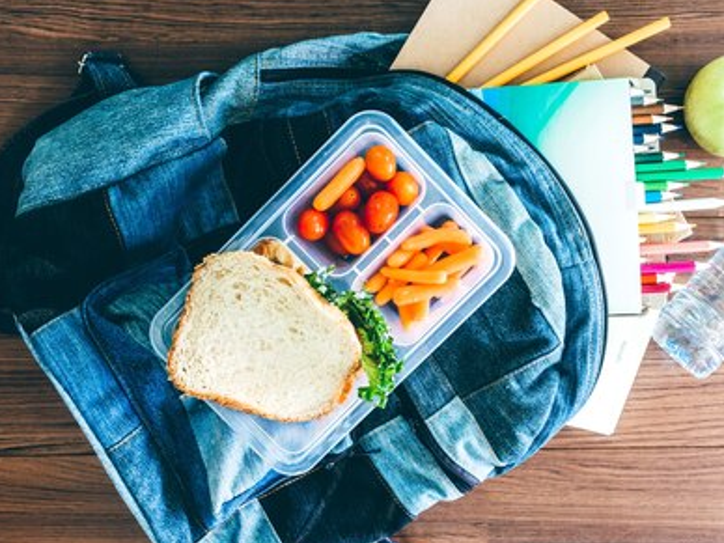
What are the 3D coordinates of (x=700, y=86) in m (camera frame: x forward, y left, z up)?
(0.74, -0.27, 0.15)

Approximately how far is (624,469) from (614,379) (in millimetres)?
89

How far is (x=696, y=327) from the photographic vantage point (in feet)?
2.54

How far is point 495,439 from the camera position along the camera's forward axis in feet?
2.26

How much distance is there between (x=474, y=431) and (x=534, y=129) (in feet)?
0.77

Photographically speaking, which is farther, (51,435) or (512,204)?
(51,435)

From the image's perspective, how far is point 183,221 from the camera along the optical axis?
0.71 m

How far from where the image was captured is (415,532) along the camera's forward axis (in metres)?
0.81

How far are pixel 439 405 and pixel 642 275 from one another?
0.20 meters

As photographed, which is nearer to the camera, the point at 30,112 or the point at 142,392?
the point at 142,392

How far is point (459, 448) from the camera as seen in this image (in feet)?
2.27

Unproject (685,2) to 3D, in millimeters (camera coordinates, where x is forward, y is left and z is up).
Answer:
(770, -268, 223)

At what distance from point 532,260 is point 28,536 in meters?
0.51

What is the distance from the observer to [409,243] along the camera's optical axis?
64 centimetres

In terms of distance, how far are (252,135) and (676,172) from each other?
33 cm

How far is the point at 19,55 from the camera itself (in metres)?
0.82

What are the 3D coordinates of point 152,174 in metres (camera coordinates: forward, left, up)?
(0.70, 0.15, 0.07)

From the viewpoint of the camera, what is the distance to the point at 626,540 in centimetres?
80

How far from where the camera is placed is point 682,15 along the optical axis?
2.53 feet

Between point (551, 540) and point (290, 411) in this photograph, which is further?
point (551, 540)

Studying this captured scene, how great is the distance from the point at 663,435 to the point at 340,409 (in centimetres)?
31
